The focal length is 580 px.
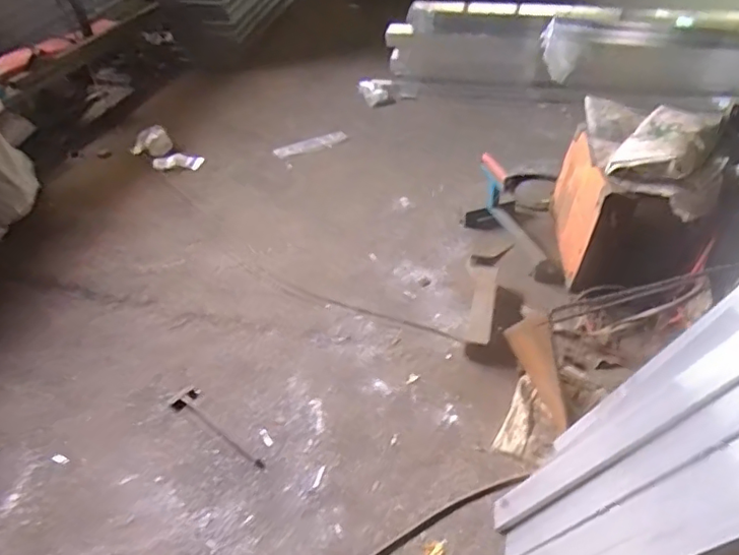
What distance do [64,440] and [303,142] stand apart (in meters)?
1.706

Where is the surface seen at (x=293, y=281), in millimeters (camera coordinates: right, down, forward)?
(-275, 13, 2141)

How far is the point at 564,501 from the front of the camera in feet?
4.203

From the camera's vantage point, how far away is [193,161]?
268.8 cm

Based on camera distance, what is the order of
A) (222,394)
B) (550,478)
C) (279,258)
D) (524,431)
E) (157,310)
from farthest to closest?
1. (279,258)
2. (157,310)
3. (222,394)
4. (524,431)
5. (550,478)

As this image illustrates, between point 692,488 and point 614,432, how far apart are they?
9.43 inches

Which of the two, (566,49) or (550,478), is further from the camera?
(566,49)

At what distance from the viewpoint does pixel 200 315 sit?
2.005 metres

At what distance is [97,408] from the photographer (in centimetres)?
178.6

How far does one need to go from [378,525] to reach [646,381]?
2.469ft

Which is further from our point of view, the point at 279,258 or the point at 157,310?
the point at 279,258

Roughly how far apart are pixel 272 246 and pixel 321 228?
22.8 cm

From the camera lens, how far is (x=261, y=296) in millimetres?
2067

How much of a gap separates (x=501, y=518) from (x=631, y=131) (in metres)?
1.397

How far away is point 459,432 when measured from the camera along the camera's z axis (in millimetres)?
1649

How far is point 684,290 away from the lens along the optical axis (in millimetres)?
1751

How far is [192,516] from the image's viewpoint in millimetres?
1543

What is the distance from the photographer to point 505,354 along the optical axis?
71.98 inches

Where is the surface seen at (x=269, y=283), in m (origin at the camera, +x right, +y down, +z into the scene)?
(-0.359, 0.020, 2.120)

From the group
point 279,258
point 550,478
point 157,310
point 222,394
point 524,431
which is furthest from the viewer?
point 279,258

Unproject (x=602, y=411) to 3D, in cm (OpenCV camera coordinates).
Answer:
(57.1, 32.8, 138.4)

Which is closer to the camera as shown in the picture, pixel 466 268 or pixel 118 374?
pixel 118 374

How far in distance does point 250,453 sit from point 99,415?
488mm
